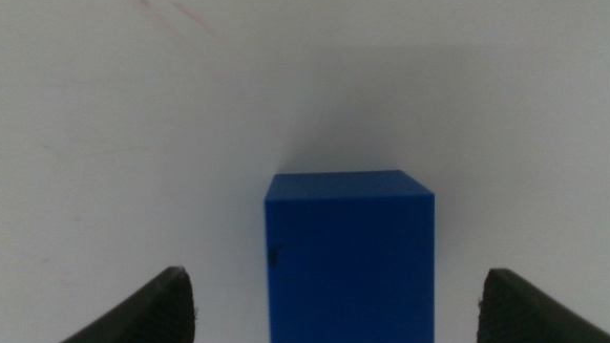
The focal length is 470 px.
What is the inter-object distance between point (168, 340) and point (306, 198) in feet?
0.181

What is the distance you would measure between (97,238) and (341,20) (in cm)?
12.9

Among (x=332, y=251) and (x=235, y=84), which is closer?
(x=332, y=251)

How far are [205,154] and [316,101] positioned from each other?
0.048 metres

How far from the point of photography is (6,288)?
195 millimetres

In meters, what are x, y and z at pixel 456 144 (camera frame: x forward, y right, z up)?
(0.187, 0.060, 0.011)

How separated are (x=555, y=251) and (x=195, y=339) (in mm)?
153

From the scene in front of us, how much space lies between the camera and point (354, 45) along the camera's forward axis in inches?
7.11

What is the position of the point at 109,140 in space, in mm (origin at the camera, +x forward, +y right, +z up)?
(186, -76, 12)

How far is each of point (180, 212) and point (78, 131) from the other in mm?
49

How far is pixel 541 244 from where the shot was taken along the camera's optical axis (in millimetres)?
194

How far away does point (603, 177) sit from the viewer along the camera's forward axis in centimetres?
18.9

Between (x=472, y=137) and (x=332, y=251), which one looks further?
(x=472, y=137)

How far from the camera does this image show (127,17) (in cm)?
18.0

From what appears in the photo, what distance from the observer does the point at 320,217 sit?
0.456 ft

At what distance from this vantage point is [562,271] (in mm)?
195

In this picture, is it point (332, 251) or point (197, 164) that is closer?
point (332, 251)

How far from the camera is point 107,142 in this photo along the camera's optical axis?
0.612 feet

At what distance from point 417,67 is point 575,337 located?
0.121 meters

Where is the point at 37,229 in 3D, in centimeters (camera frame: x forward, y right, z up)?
(19.2, -10.6, -2.3)

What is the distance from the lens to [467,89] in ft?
0.602
